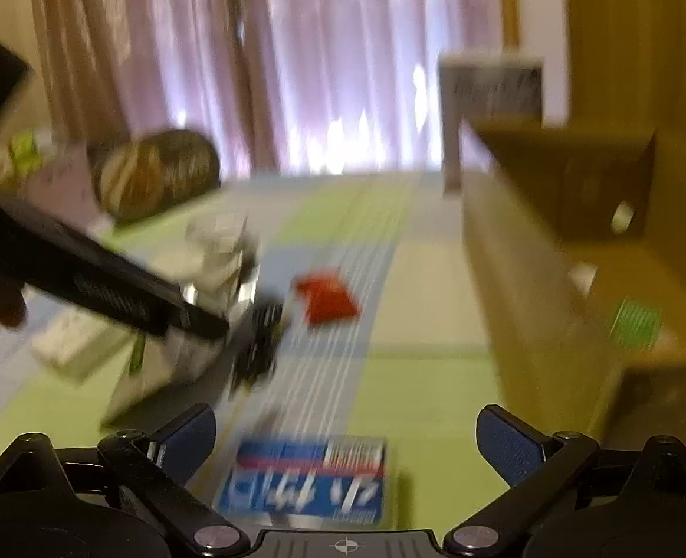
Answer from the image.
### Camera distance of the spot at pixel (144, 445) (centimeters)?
Its depth is about 9.0 cm.

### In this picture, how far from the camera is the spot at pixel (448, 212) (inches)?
Its depth is about 20.4 in.

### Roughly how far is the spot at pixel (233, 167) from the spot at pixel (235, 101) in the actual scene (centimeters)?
25.4 cm or so.

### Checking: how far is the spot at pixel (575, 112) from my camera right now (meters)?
It's about 0.601 m away.

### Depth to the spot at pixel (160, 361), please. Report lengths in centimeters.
About 26.8 cm.

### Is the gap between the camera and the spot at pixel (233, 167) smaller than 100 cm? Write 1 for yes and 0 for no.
0

